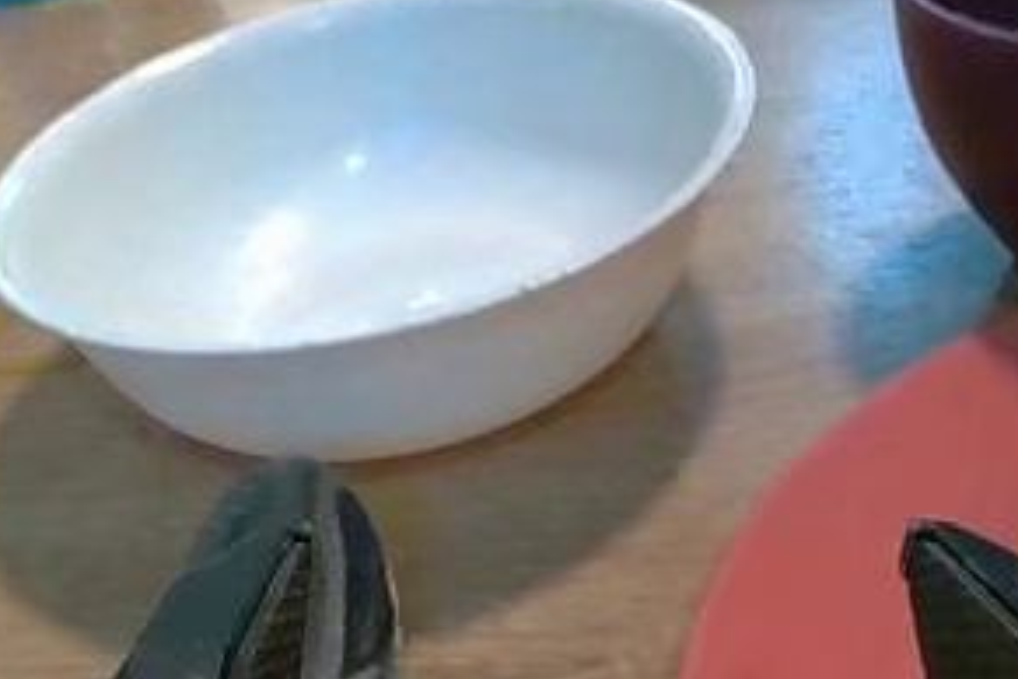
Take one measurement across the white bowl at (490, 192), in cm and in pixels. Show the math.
Physical span ≈ 13.4 cm
Edge pixels: (40, 321), (747, 119)
Apparent span = √((747 − 40)² + (321 − 119)²) = 735 px
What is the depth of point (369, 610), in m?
0.224
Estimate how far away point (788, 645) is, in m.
0.200
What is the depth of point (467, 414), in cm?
25.7
